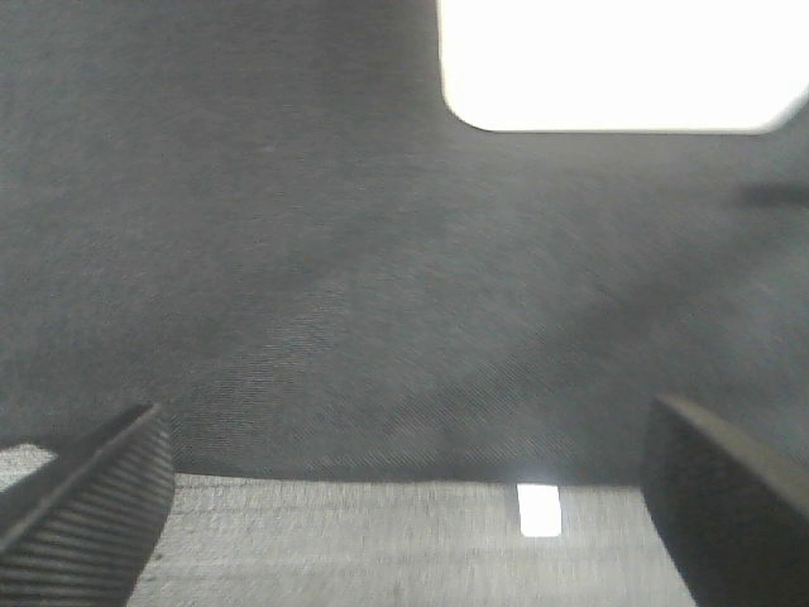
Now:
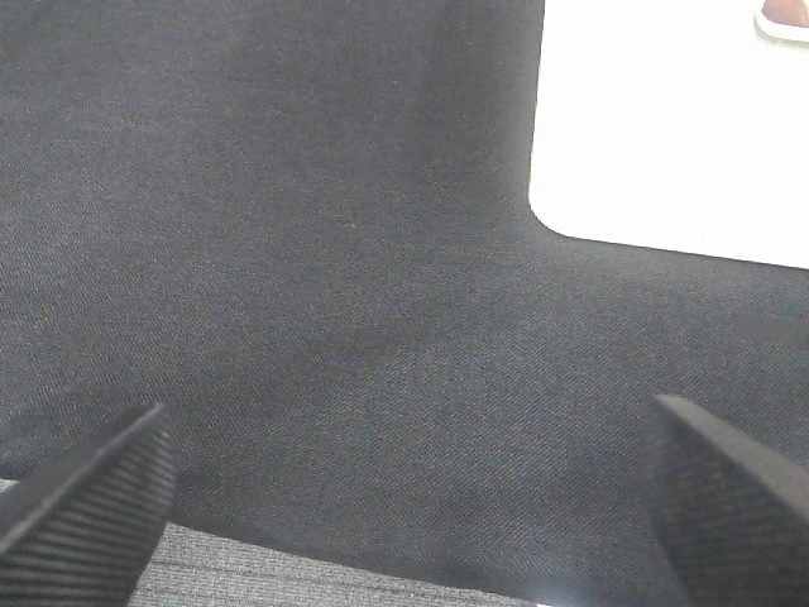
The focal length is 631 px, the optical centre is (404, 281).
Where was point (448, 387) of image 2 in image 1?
[386, 300]
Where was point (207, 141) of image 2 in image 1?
[100, 75]
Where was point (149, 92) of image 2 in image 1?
[28, 29]
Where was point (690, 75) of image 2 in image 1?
out of view
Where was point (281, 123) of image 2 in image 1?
[176, 45]
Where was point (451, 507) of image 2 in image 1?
[402, 412]
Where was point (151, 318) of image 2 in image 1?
[76, 274]
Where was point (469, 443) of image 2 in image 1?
[412, 350]
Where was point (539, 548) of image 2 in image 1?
[486, 435]
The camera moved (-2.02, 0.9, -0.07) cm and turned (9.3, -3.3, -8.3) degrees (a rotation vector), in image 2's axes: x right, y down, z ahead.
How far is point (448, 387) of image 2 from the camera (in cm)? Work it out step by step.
Match in image 1: (386, 300)
Lens distortion: small
Without the rotation = (386, 300) rotated by (-9.3, 3.3, 8.3) degrees = (412, 403)
Disparity in x = 412 − 448 = -36 px
Pixels from centre = 412 − 404 = 8 px
Depth = (focal length × move right − pixels from centre × move ahead) / disparity = (631 × (-2.02) − 8 × (-0.07)) / (-36) = (-1274.62 − (-0.56)) / (-36) = -1274.06 / (-36) = 35.4 cm
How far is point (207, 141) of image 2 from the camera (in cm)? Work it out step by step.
Match in image 1: (100, 75)
Lens distortion: small
Without the rotation = (100, 75) rotated by (-9.3, 3.3, 8.3) degrees = (179, 151)
Disparity in x = 179 − 207 = -28 px
Pixels from centre = 179 − 404 = -225 px
Depth = (focal length × move right − pixels from centre × move ahead) / disparity = (631 × (-2.02) − (-225) × (-0.07)) / (-28) = (-1274.62 − 15.75) / (-28) = -1290.37 / (-28) = 46.1 cm
